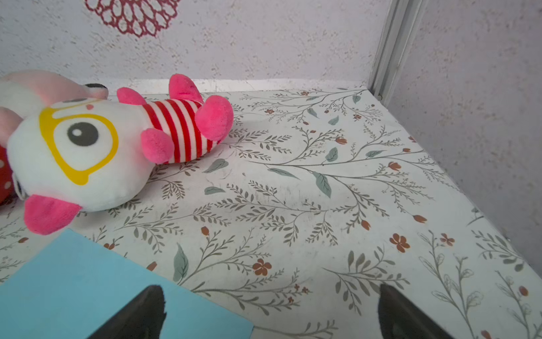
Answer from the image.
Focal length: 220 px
Question: Need depth of the point at (333, 19) from the camera. Tell me briefly.
Answer: Along the camera's viewing axis, the point at (333, 19) is 40.8 cm out.

Question: Verify: the point at (212, 211) has smaller depth from the camera than the point at (279, 1).
Answer: Yes

Question: How far is the point at (132, 94) from me, looking through this camera? Tell me briefly.
Answer: The estimated depth of the point at (132, 94) from the camera is 25.7 cm.

Question: From this vantage point, how far off is the point at (37, 17)? Tell me briefly.
Answer: Looking through the camera, the point at (37, 17) is about 36.9 cm away.

Question: How far is the point at (212, 211) located from the point at (137, 22)? Tell me briefly.
Answer: A string stretched from the point at (212, 211) to the point at (137, 22) would measure 36.1 cm.

Question: Determine the distance from the point at (333, 19) to the point at (352, 316). Tell me briefly.
Answer: The distance separating the point at (333, 19) and the point at (352, 316) is roughly 43.7 cm.

Question: At what distance from the camera does the point at (137, 22) appear? Tell me briefly.
Answer: The distance between the lens and the point at (137, 22) is 38.5 cm.

Question: what depth is the point at (352, 316) at
Tell me briefly.
Answer: Relative to the camera, the point at (352, 316) sits at a depth of 16.1 cm.

